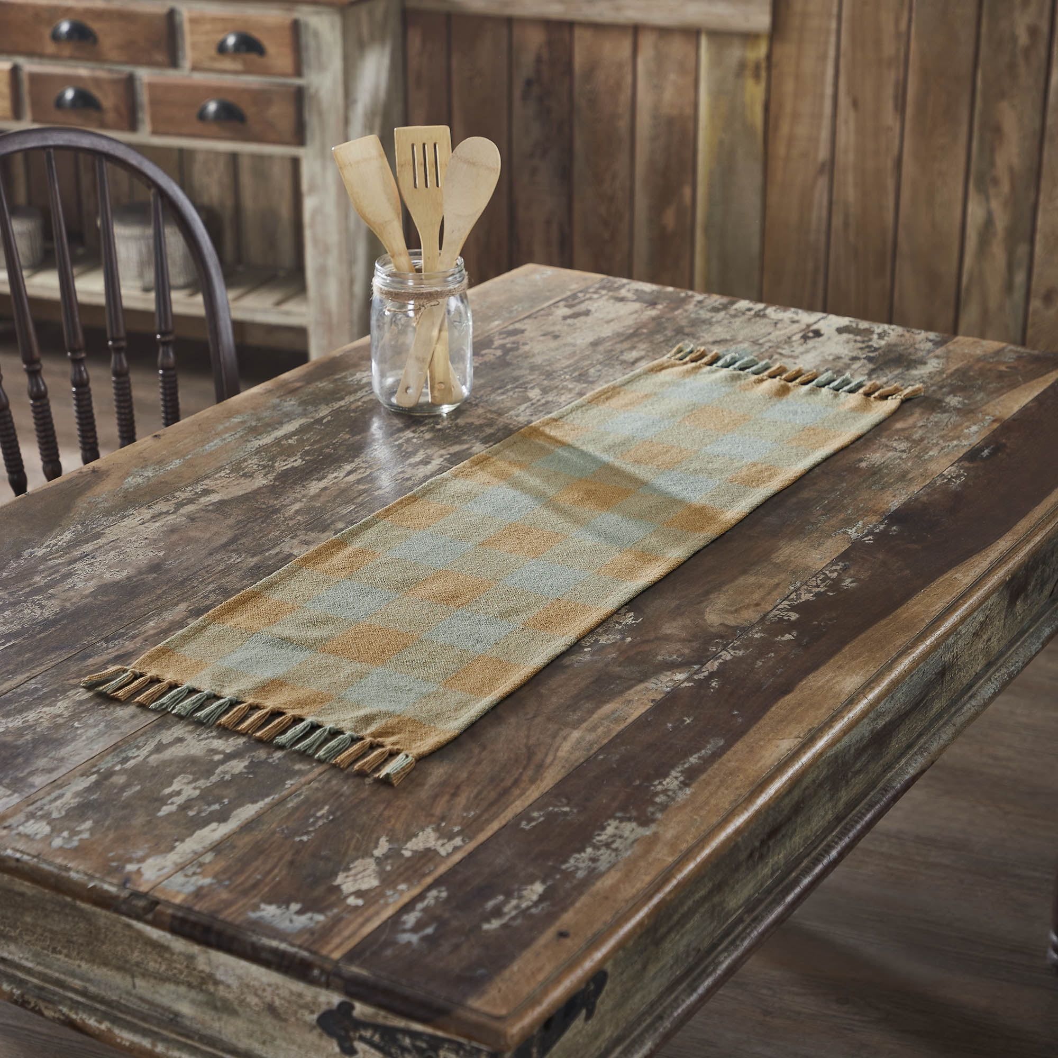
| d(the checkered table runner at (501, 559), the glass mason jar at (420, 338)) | 0.29 metres |
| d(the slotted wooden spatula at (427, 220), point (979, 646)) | 0.58 metres |
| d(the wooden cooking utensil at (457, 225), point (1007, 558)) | 0.54 metres |
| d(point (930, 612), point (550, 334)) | 0.65 metres |
